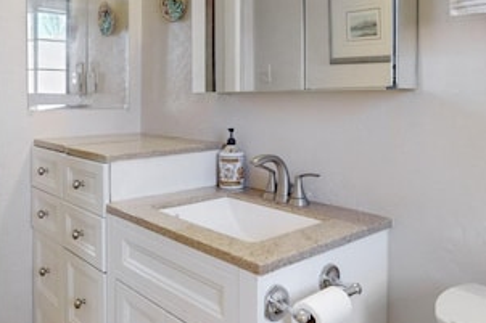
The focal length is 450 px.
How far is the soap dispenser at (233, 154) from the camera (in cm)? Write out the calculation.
Endpoints: (231, 127), (231, 189)
Real span ≈ 21.7 cm
Span in the image = 189 - 127 = 62 px
Depth = focal length * real span / span in the image = 450 * 21.7 / 62 = 157.5 cm
